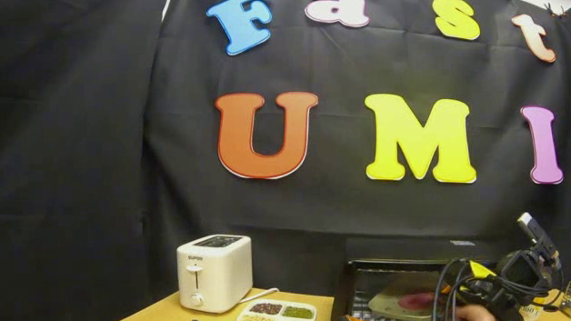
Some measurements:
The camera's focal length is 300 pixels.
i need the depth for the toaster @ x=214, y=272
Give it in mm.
507mm.
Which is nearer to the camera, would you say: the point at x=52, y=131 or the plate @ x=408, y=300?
The plate @ x=408, y=300.
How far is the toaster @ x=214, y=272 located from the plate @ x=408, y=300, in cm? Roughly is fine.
39cm.
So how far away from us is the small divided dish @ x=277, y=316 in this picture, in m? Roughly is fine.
0.48m.
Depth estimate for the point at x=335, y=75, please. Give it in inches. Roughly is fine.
33in.
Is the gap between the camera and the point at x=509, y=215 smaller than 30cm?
No.
